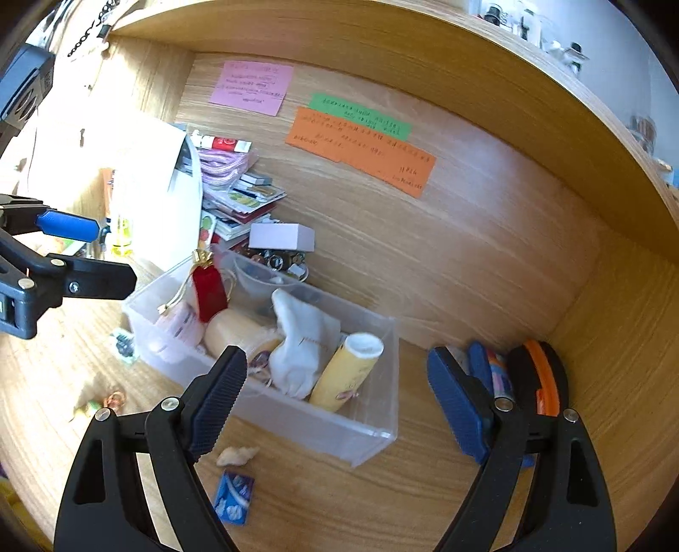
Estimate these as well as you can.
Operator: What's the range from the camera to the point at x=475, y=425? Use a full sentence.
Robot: From the look of it, the point at x=475, y=425 is 0.061 meters from the camera.
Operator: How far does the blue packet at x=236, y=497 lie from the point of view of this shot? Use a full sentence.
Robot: Along the camera's viewing axis, the blue packet at x=236, y=497 is 0.144 meters out.
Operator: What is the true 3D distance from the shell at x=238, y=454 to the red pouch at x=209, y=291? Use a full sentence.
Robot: The red pouch at x=209, y=291 lies at a distance from the shell at x=238, y=454 of about 0.170 meters.
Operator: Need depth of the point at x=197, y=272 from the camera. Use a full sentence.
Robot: From the lens, the point at x=197, y=272 is about 0.257 meters away.
